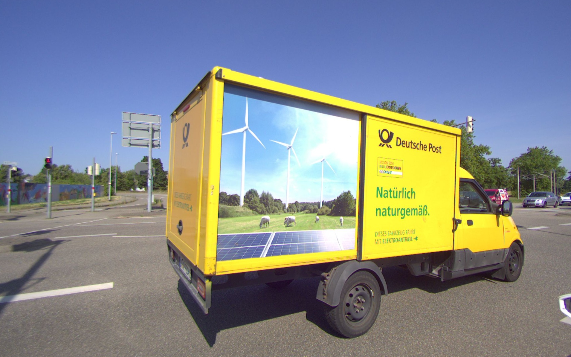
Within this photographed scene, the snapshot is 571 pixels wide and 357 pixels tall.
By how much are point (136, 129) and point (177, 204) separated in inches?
21.4

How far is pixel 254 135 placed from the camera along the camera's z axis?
7.75ft

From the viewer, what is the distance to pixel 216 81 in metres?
2.21

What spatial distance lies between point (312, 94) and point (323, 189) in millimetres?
807

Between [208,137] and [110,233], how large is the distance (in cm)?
781

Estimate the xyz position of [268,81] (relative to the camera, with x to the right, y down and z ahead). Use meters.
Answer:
(-0.13, -0.74, 2.35)

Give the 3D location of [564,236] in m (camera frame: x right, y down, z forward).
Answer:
(8.53, 1.69, 8.92)

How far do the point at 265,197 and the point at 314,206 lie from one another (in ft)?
1.55

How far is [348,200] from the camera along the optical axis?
9.17 ft

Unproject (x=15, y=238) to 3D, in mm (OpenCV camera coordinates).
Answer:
(-6303, 1349, 6920)

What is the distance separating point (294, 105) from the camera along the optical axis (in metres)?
2.55

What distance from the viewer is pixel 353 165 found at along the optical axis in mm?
2847

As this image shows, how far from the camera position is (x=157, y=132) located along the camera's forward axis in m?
2.00

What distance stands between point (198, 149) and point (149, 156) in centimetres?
33

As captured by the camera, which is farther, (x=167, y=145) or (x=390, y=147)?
(x=390, y=147)

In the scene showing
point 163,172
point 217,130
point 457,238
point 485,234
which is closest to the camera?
point 163,172

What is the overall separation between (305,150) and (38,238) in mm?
7369

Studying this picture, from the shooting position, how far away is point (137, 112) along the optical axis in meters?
1.94

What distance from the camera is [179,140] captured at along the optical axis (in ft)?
6.79

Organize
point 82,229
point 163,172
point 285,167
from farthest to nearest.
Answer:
point 82,229 → point 285,167 → point 163,172

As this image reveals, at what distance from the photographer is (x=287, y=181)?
99.1 inches

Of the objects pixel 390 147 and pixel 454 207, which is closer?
pixel 390 147

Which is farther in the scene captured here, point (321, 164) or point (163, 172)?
point (321, 164)
